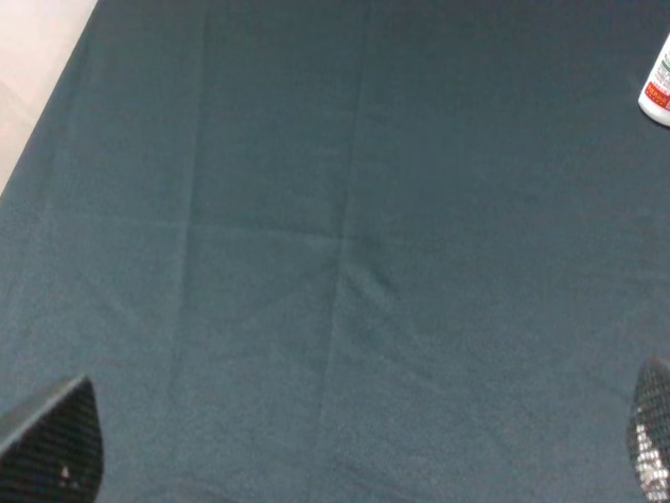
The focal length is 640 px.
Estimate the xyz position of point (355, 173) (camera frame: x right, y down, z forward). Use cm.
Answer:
(1.5, -5.6, 46.0)

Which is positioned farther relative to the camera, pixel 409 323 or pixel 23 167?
pixel 23 167

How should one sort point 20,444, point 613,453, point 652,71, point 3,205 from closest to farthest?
point 20,444 → point 613,453 → point 3,205 → point 652,71

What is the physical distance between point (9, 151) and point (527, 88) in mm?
743

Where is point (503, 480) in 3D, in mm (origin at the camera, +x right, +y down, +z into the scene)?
(89, 122, 344)

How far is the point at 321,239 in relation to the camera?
427 millimetres

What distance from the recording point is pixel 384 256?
16.55 inches

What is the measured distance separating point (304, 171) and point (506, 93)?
0.580ft

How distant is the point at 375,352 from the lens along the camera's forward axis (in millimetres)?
382

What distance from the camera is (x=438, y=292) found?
0.405m

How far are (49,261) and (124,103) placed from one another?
0.464 ft

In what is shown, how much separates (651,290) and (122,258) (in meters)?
0.338

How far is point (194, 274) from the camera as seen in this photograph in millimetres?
411

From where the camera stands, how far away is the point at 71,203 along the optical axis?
1.438 feet

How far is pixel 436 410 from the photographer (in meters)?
0.363

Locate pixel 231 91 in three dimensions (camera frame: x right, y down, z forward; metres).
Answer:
(-0.080, -0.123, 0.500)

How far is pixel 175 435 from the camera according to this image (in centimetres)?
35.5

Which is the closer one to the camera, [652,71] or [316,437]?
[316,437]

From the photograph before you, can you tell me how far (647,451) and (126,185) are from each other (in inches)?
15.62

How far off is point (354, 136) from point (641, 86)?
238mm

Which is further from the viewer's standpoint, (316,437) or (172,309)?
(172,309)

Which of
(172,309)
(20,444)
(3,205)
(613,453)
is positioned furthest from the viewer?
(3,205)

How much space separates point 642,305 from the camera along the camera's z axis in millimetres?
404
